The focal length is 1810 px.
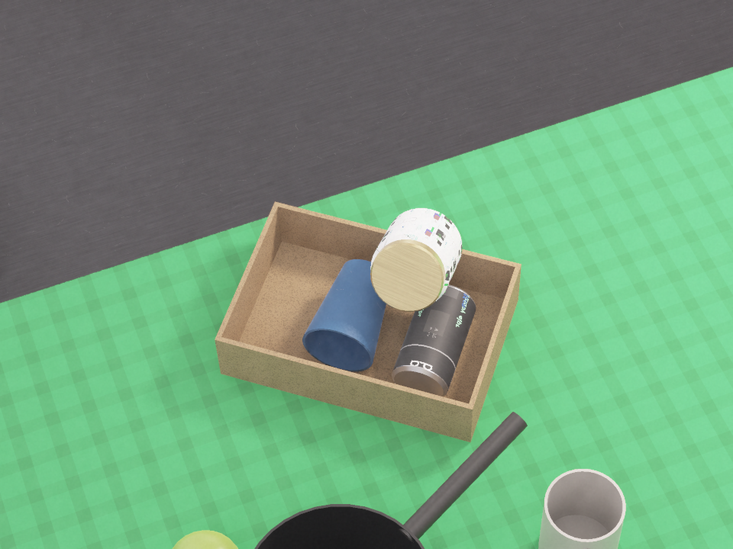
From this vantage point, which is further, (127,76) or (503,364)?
(127,76)

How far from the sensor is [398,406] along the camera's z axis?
79.39 inches

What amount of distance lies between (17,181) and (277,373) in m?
1.497

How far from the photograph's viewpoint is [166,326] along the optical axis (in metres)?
2.125

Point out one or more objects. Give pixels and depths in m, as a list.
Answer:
- cup (347,321): 2.024 m
- jar (415,259): 1.972 m

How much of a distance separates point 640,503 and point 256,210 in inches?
59.27

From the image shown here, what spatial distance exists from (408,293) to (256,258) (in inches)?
8.03

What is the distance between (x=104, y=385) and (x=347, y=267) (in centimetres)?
31.2

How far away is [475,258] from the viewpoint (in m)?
2.082

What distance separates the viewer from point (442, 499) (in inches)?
73.08

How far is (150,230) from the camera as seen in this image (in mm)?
3333

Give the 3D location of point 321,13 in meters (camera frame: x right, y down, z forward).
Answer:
(-0.091, -0.523, 3.620)

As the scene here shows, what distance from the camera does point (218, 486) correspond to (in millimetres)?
2007

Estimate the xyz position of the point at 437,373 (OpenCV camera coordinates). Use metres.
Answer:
(0.079, 0.110, 2.010)

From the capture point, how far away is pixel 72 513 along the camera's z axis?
199.3 cm

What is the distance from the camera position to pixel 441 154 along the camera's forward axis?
341.6 cm

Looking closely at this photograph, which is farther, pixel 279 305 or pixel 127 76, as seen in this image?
pixel 127 76
